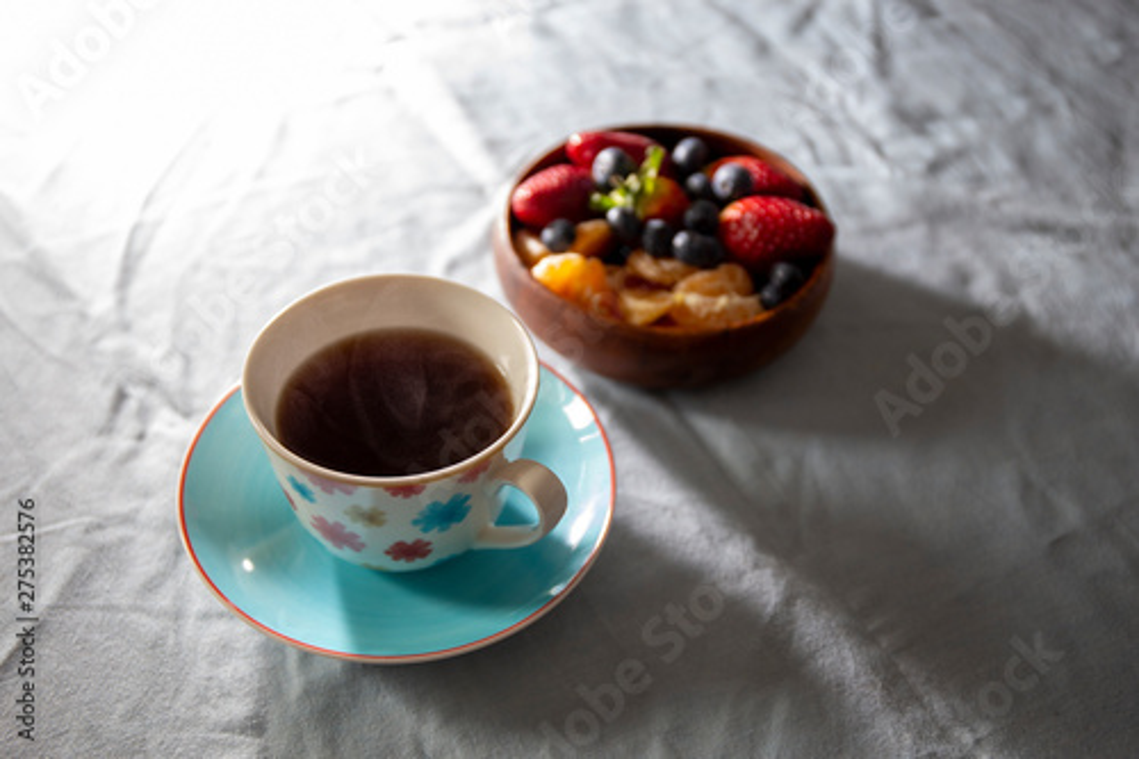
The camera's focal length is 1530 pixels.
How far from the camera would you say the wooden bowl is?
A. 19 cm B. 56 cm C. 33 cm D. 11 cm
B
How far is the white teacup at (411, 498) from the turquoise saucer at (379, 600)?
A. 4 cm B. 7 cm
A
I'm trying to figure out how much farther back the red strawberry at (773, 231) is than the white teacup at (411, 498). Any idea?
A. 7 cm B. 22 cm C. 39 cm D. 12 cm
D
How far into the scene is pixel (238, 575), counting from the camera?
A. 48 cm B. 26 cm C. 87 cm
A
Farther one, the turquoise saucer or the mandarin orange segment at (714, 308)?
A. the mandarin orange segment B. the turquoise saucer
A
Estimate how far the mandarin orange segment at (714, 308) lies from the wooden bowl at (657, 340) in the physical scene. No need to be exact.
3 cm.
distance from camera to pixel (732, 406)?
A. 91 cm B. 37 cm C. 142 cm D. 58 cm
D
